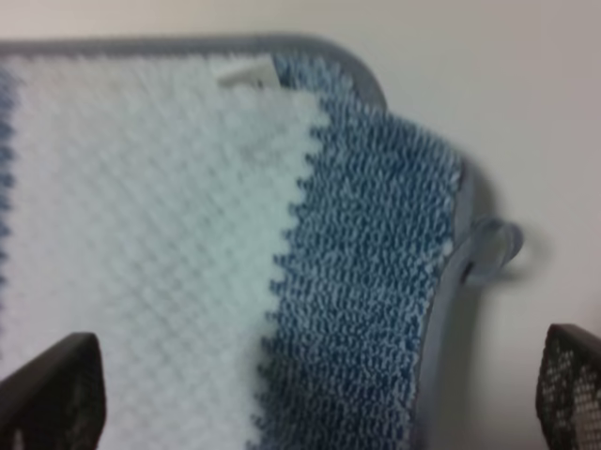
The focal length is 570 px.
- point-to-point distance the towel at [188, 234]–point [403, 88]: 9.1 cm
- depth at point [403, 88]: 20.2 cm
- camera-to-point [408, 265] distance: 17.0 cm
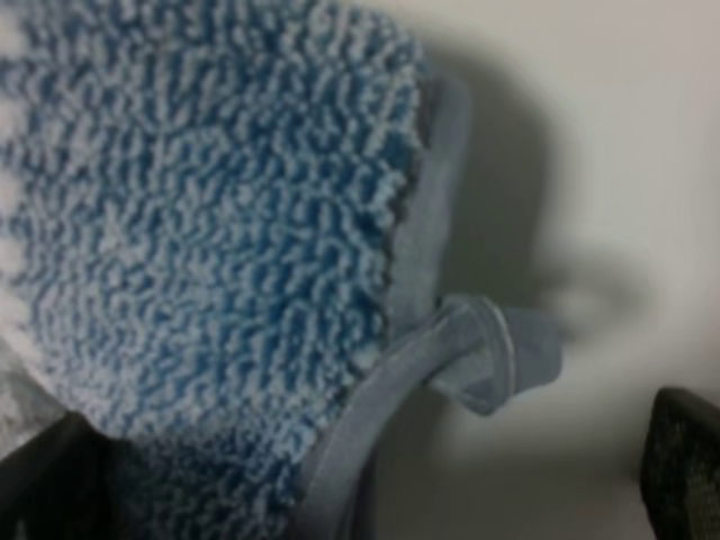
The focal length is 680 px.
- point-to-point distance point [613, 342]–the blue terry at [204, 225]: 7.2 cm
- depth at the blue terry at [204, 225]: 7.9 cm
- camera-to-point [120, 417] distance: 8.6 cm
